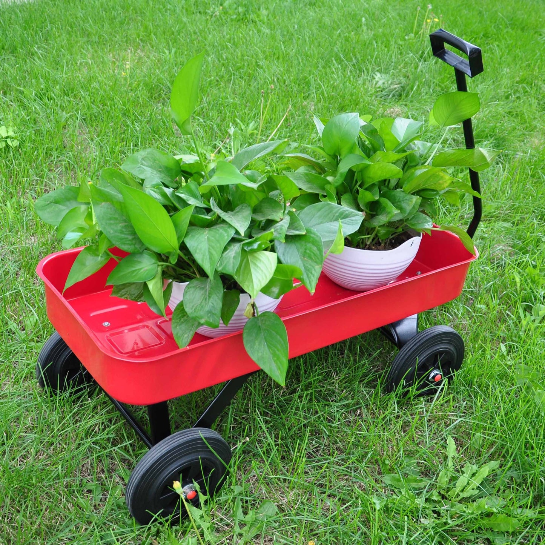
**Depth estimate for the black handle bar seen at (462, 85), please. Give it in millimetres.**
about 1766 millimetres

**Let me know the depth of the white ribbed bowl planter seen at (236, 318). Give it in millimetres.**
about 1615 millimetres

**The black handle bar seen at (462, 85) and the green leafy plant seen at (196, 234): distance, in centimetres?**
about 65.4 centimetres

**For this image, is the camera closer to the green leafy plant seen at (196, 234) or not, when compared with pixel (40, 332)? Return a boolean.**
true

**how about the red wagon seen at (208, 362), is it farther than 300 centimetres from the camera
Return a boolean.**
false

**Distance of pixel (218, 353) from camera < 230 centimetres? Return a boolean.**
true

